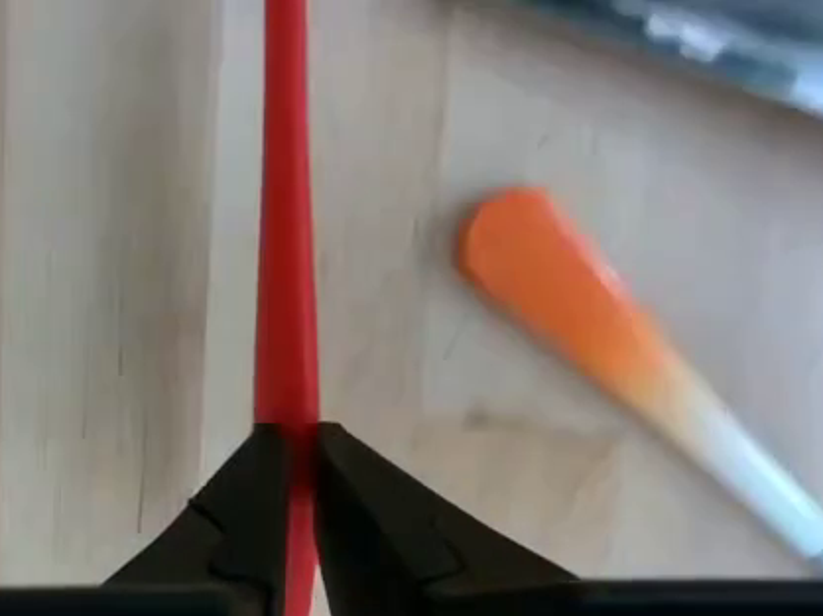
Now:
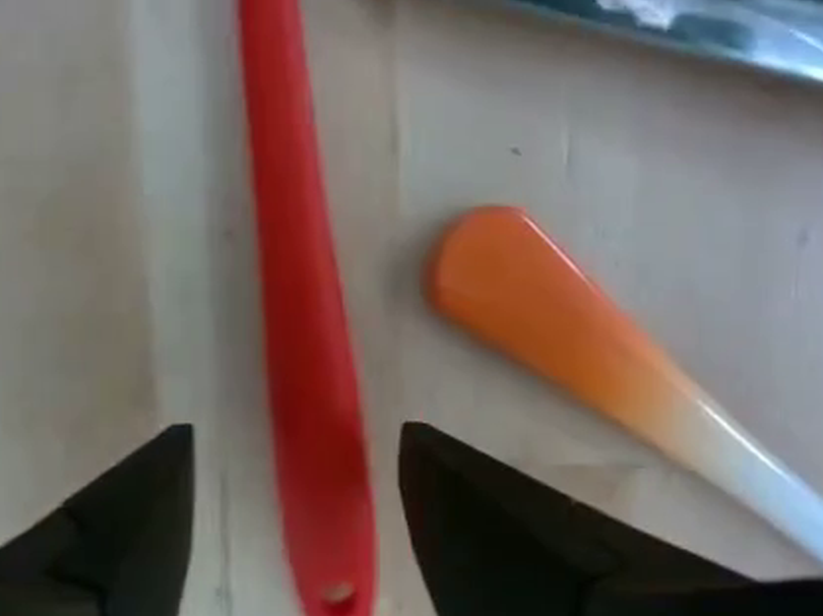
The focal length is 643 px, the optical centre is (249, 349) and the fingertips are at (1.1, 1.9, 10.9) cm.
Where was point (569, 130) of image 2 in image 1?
[594, 127]
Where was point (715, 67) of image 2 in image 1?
[740, 97]
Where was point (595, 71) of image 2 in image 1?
[627, 85]
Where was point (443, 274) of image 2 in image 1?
[471, 243]
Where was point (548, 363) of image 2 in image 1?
[555, 333]
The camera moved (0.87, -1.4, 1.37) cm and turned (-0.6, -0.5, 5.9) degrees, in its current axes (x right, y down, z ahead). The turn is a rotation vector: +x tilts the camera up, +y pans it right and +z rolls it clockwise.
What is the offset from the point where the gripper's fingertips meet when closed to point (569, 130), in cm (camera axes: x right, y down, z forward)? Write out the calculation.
Same point in image 1: (594, 127)
Lens distortion: small
Without the rotation = (594, 127) rotated by (0.6, 0.5, -5.9) degrees = (577, 83)
Disparity in y = 83 − 130 = -47 px
Pixels from centre = 83 − 349 = -266 px
Depth = (focal length × move down − pixels from centre × move ahead) / disparity = (643 × (-1.4) − (-266) × 1.37) / (-47) = (-900.2 − (-364.42)) / (-47) = -535.78 / (-47) = 11.4 cm
Right of the camera = (x − centre x) × depth / focal length = (569 − 249) × 11.4 / 643 = 5.7 cm
Down from the camera = (y − centre y) × depth / focal length = (130 − 349) × 11.4 / 643 = -3.9 cm
Offset = (right, down, depth) − fingertips = (5.7, -3.9, 11.4) − (1.1, 1.9, 10.9) = (4.6, -5.8, 0.5) cm
Is that point where the fingertips would close? no
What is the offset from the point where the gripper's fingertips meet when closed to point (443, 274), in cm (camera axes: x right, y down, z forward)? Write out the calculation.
Same point in image 1: (471, 243)
Lens distortion: small
Without the rotation = (471, 243) rotated by (0.6, 0.5, -5.9) degrees = (465, 213)
Disparity in y = 213 − 274 = -61 px
Pixels from centre = 213 − 349 = -136 px
Depth = (focal length × move down − pixels from centre × move ahead) / disparity = (643 × (-1.4) − (-136) × 1.37) / (-61) = (-900.2 − (-186.32)) / (-61) = -713.88 / (-61) = 11.7 cm
Right of the camera = (x − centre x) × depth / focal length = (443 − 249) × 11.7 / 643 = 3.5 cm
Down from the camera = (y − centre y) × depth / focal length = (274 − 349) × 11.7 / 643 = -1.4 cm
Offset = (right, down, depth) − fingertips = (3.5, -1.4, 11.7) − (1.1, 1.9, 10.9) = (2.4, -3.3, 0.8) cm
Is that point where the fingertips would close? no
